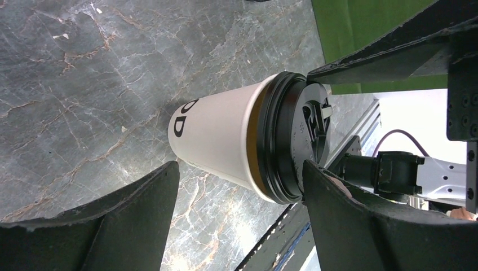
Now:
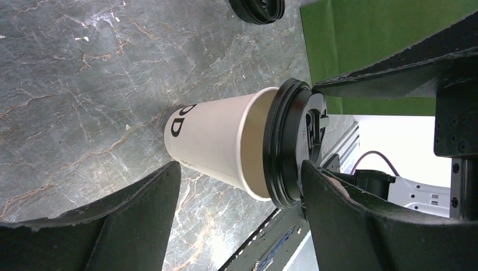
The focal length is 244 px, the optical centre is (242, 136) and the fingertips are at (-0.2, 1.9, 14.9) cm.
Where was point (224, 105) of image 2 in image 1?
[226, 100]
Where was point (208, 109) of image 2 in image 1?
[210, 105]
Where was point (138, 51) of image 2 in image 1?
[127, 45]
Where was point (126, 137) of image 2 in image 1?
[123, 140]
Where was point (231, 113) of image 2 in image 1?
[234, 109]
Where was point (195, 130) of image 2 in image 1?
[198, 129]
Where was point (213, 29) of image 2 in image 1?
[210, 12]
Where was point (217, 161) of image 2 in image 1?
[221, 161]
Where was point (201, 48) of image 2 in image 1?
[198, 34]
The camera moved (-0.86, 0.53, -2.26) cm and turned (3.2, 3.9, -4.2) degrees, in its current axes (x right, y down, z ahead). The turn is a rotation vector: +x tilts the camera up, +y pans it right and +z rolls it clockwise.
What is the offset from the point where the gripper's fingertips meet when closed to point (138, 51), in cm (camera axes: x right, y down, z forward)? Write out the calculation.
In image 1: (127, 45)
Lens distortion: small
With the camera's turn undone = (127, 45) rotated by (-3.2, -3.9, 4.2) degrees = (115, 49)
Parallax in x = 115 - 138 = -23 px
Pixels from centre = 115 - 242 = -127 px
Depth = (focal length * move right - pixels from centre * move ahead) / parallax = (244 * (-0.86) - (-127) * (-2.26)) / (-23) = (-209.84 - 287.02) / (-23) = -496.86 / (-23) = 21.6 cm
Right of the camera = (x - centre x) * depth / focal length = (138 - 242) * 21.6 / 244 = -9.2 cm
Down from the camera = (y - centre y) * depth / focal length = (51 - 136) * 21.6 / 244 = -7.5 cm
Offset = (right, down, depth) - fingertips = (-9.2, -7.5, 21.6) - (-0.2, 1.9, 14.9) = (-9.0, -9.4, 6.7) cm
Between the fingers? no
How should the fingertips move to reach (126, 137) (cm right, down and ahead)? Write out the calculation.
In image 1: (123, 140)
Lens distortion: small
With the camera's turn undone = (123, 140) rotated by (-3.2, -3.9, 4.2) degrees = (101, 144)
Parallax in x = 101 - 126 = -25 px
Pixels from centre = 101 - 242 = -141 px
Depth = (focal length * move right - pixels from centre * move ahead) / parallax = (244 * (-0.86) - (-141) * (-2.26)) / (-25) = (-209.84 - 318.66) / (-25) = -528.5 / (-25) = 21.1 cm
Right of the camera = (x - centre x) * depth / focal length = (126 - 242) * 21.1 / 244 = -10.0 cm
Down from the camera = (y - centre y) * depth / focal length = (137 - 136) * 21.1 / 244 = 0.1 cm
Offset = (right, down, depth) - fingertips = (-10.0, 0.1, 21.1) - (-0.2, 1.9, 14.9) = (-9.8, -1.8, 6.2) cm
Between the fingers? no
